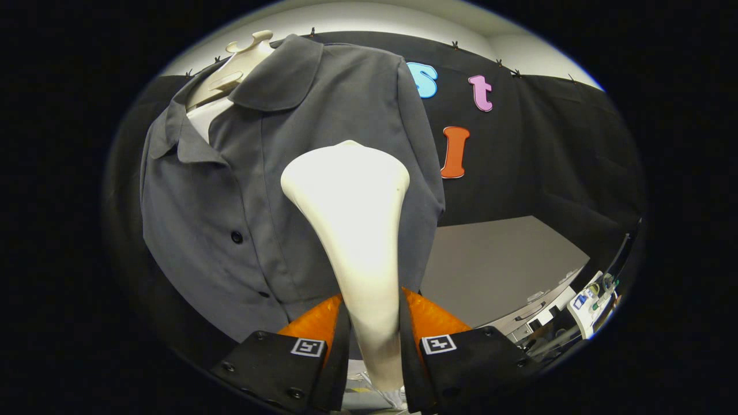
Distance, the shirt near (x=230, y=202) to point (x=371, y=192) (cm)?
Best guess: 16.3cm.
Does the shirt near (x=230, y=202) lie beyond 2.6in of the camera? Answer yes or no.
Yes.
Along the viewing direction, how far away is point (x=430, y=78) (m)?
Around 0.716m.
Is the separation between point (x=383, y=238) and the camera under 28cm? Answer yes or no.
Yes.
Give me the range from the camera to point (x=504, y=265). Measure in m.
0.329m from the camera.
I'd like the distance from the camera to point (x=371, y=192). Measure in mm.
Point (x=371, y=192) sits about 116mm away.
